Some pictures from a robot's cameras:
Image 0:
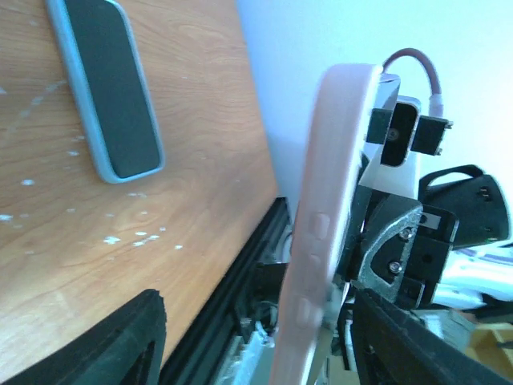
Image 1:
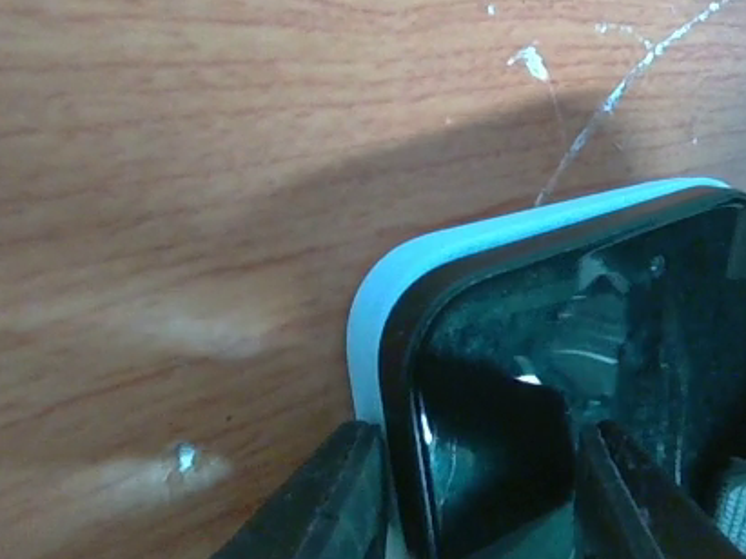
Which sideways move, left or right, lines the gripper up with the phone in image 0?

Left

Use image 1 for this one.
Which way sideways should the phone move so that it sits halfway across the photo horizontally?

Left

